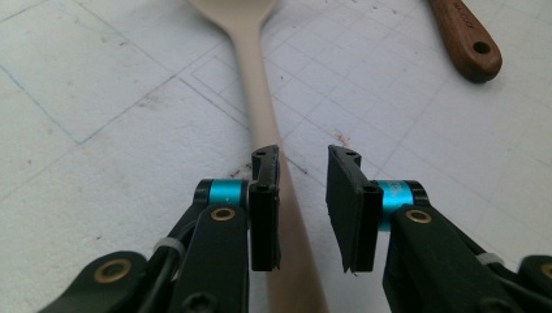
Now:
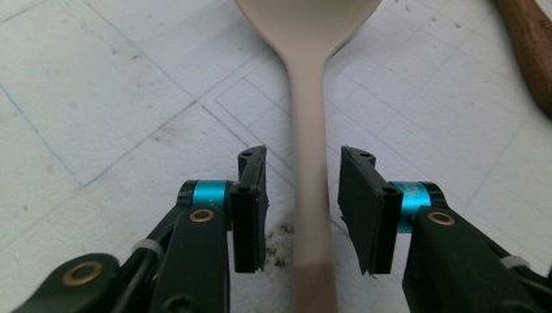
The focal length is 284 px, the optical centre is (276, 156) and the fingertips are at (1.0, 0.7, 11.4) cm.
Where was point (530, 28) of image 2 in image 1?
[447, 9]
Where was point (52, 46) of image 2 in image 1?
[49, 37]
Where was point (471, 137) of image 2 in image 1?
[404, 94]
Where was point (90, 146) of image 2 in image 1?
[84, 113]
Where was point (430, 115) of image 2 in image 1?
[370, 79]
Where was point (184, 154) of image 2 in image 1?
[165, 116]
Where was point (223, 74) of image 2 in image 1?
[197, 55]
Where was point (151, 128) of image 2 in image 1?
[137, 97]
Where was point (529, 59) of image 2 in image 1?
[447, 32]
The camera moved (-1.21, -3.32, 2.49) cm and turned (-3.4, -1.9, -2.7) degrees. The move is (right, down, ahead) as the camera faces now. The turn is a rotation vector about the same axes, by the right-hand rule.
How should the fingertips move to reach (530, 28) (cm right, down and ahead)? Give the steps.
Match in image 1: (447, 9)
Lens distortion: small
Corrected for the turn = (447, 9) rotated by (3.4, 1.9, 2.7) degrees = (474, -8)
Shift in x = 474 - 530 = -56 px
Pixels from centre = 474 - 276 = 198 px
Depth = (focal length × move right - pixels from centre × move ahead) / shift = (284 × (-1.21) - 198 × 2.49) / (-56) = (-343.64 - 493.02) / (-56) = -836.66 / (-56) = 14.9 cm
Right of the camera ≈ 13.5 cm
Down from the camera ≈ -6.8 cm
Offset = (right, down, depth) - fingertips = (13.5, -6.8, 14.9) - (1.0, 0.7, 11.4) = (12.5, -7.5, 3.5) cm
Would the fingertips close on that exact spot? no
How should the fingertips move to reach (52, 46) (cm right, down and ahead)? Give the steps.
Match in image 1: (49, 37)
Lens distortion: small
Corrected for the turn = (49, 37) rotated by (3.4, 1.9, 2.7) degrees = (64, 10)
Shift in y = 10 - 46 = -36 px
Pixels from centre = 10 - 156 = -146 px
Depth = (focal length × move down - pixels from centre × move ahead) / shift = (284 × (-3.32) - (-146) × 2.49) / (-36) = (-942.88 - (-363.54)) / (-36) = -579.34 / (-36) = 16.1 cm
Right of the camera = (x - centre x) × depth / focal length = (52 - 276) × 16.1 / 284 = -12.7 cm
Down from the camera = (y - centre y) × depth / focal length = (46 - 156) × 16.1 / 284 = -6.2 cm
Offset = (right, down, depth) - fingertips = (-12.7, -6.2, 16.1) - (1.0, 0.7, 11.4) = (-13.7, -6.9, 4.7) cm
Would the fingertips close on that exact spot? no
